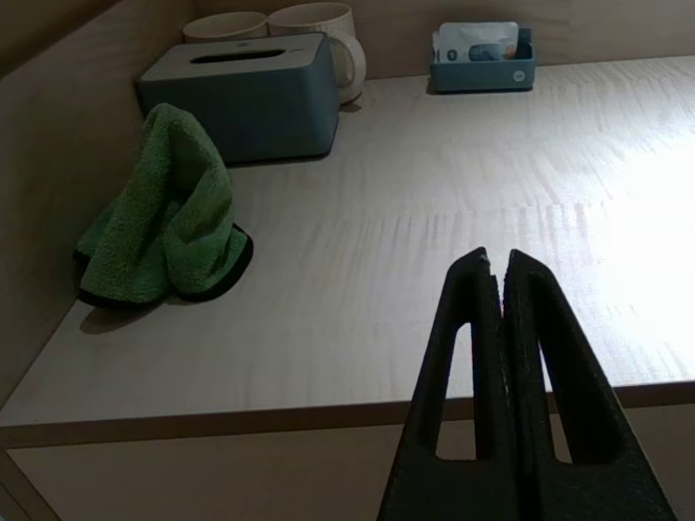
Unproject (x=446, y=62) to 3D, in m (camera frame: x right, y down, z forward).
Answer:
(0.111, -0.218, 0.698)

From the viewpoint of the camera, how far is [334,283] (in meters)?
0.45

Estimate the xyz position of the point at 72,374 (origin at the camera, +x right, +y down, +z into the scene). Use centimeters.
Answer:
(-17.1, 7.2, 42.1)

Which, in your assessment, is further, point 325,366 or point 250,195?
point 250,195

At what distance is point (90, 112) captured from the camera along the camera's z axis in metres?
0.53

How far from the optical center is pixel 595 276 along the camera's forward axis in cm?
41.2

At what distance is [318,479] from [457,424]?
0.11 metres

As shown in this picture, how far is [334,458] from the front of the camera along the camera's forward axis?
0.38 meters

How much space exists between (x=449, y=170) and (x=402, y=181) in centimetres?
4.6

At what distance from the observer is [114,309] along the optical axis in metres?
0.47

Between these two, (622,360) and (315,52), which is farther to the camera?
(315,52)

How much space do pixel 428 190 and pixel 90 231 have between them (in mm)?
265

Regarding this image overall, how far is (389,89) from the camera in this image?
750 mm

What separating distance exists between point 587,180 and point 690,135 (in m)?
0.13

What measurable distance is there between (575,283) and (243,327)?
0.23 meters

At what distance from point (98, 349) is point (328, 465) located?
172 mm

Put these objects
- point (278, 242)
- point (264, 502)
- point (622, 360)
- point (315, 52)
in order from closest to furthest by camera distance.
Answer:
point (622, 360), point (264, 502), point (278, 242), point (315, 52)

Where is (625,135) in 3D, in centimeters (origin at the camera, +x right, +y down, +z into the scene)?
(26.3, -12.0, 57.2)

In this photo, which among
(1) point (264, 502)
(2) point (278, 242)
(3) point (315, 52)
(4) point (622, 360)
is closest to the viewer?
(4) point (622, 360)

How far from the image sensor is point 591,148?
0.56 metres

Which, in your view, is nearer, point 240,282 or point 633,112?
point 240,282

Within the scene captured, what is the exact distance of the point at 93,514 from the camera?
1.426 feet

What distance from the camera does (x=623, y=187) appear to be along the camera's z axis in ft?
1.64
